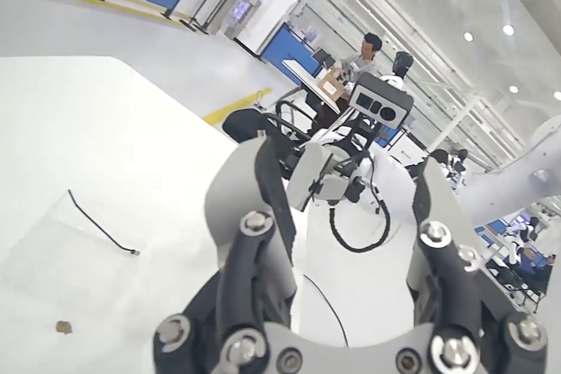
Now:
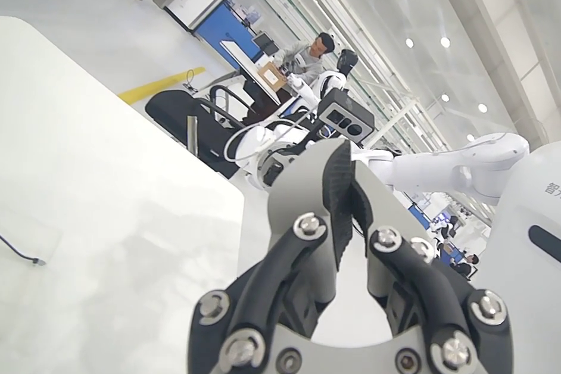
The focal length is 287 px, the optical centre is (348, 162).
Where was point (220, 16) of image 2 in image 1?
[282, 39]
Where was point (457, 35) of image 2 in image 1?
[522, 20]
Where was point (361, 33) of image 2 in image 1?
[416, 34]
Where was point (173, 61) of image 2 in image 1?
[243, 85]
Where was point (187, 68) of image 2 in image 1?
[257, 90]
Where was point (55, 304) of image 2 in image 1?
[148, 286]
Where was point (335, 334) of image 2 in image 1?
hidden
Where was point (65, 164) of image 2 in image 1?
[156, 172]
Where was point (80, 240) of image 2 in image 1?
[169, 235]
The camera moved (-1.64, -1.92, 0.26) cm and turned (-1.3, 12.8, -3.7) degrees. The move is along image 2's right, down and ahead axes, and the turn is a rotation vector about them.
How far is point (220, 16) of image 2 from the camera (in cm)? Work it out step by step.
In image 1: (282, 39)
Lens distortion: small
With the camera's turn undone = (282, 39) rotated by (1.3, -12.8, 3.7) degrees = (218, 15)
Parallax in x = 218 - 220 = -2 px, too small to triangulate
Depth by eye ≈ 506.1 cm
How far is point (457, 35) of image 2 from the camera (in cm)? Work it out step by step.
In image 1: (522, 20)
Lens distortion: small
With the camera's turn undone = (522, 20) rotated by (1.3, -12.8, 3.7) degrees = (453, 35)
Parallax in x = 453 - 457 = -4 px, too small to triangulate
Depth by eye ≈ 497.0 cm
